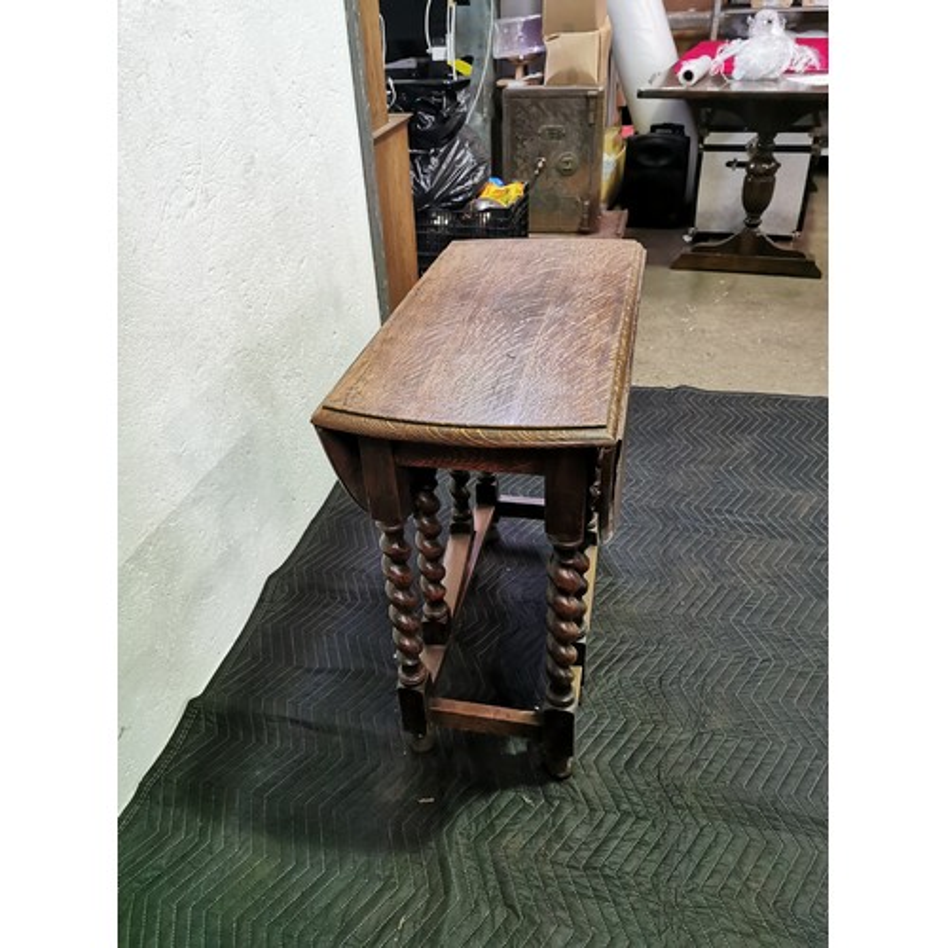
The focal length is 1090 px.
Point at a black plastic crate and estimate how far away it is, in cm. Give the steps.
Position in the image: (467, 228)
Edges: (416, 237), (528, 213)
Apparent size = sqrt((528 - 416)**2 + (237 - 213)**2) = 115 px
Actual size ~ 39.8 cm
Distance from the camera = focal length * actual size / apparent size = 1090 * 39.8 / 115 = 377.2 cm
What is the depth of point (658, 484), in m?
3.000
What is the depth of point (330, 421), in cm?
211.3
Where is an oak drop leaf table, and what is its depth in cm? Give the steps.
Position in the image: (488, 419)
Edges: (457, 727), (518, 241)
Apparent size = sqrt((518 - 457)**2 + (727 - 241)**2) = 490 px
Actual size ~ 99.4 cm
Distance from the camera = focal length * actual size / apparent size = 1090 * 99.4 / 490 = 221.1 cm
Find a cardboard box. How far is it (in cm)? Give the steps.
Position in the image: (579, 57)
Edges: (545, 72), (611, 42)
Apparent size = sqrt((611 - 545)**2 + (72 - 42)**2) = 72 px
Actual size ~ 28.8 cm
Distance from the camera = focal length * actual size / apparent size = 1090 * 28.8 / 72 = 436.0 cm
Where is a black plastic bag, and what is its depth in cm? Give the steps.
Position in the image: (450, 173)
Edges: (414, 198), (482, 148)
Apparent size = sqrt((482 - 414)**2 + (198 - 148)**2) = 84 px
Actual size ~ 29.6 cm
Distance from the camera = focal length * actual size / apparent size = 1090 * 29.6 / 84 = 384.1 cm
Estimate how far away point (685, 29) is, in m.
5.006
